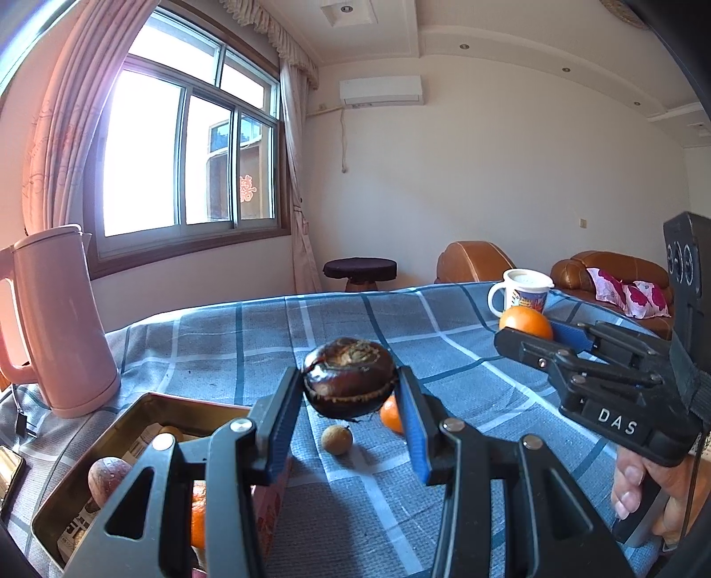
- Which would a tape measure from the camera show a bigger reading for, the dark brown round fruit at column 349, row 376 or the small yellow fruit at column 337, row 438?
= the small yellow fruit
- If the dark brown round fruit at column 349, row 376 got shoved toward the orange at column 527, row 319, would it move to the right from the camera's view?
= yes
- If a robot asked for the leftmost of the small yellow fruit at column 337, row 438 and the orange at column 527, row 319 picked the small yellow fruit at column 337, row 438, did it make a mistake?
= no
- A curtain is lowered over the photo from its top edge. Which of the orange at column 527, row 319 or the small yellow fruit at column 337, row 438 gets covered first?
= the orange
